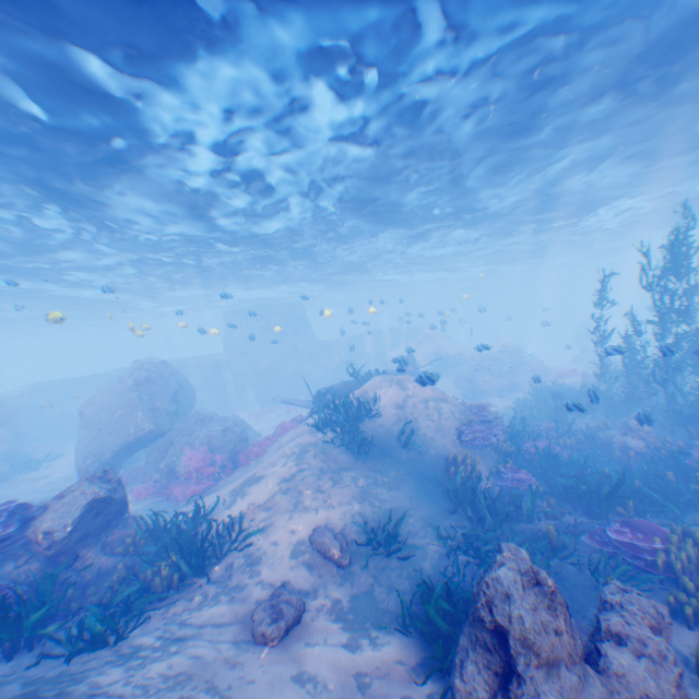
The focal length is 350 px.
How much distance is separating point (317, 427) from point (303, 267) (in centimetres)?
2150

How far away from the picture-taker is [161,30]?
7.63m

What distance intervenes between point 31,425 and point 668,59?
145ft

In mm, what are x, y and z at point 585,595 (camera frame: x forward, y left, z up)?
(6809, -4606, -4798)

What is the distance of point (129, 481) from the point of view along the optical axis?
640 inches

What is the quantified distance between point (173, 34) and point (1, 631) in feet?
38.4

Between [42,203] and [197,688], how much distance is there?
58.9 feet

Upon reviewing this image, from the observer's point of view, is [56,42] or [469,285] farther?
[469,285]

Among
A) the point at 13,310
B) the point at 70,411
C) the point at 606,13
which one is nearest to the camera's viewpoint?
the point at 606,13

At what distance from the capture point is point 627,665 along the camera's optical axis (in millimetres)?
4242

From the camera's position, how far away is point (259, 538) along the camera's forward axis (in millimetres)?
8773

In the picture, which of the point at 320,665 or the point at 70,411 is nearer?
the point at 320,665

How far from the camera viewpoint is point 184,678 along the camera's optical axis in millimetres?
5098

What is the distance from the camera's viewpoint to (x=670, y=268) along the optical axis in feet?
41.8

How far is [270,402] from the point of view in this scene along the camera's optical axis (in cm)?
3522

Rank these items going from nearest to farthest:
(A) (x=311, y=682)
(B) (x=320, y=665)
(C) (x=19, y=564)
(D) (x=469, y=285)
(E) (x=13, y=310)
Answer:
(A) (x=311, y=682) < (B) (x=320, y=665) < (C) (x=19, y=564) < (E) (x=13, y=310) < (D) (x=469, y=285)

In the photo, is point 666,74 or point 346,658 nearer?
point 346,658

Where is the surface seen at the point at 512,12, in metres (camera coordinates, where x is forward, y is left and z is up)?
(8.25, -3.85, 7.95)

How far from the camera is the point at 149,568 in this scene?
830 centimetres

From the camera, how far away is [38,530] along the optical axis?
7.91 meters

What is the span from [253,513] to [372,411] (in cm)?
588

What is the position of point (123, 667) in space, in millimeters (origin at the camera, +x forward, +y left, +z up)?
(5344, 3448, -4868)

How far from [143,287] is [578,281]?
8202 centimetres
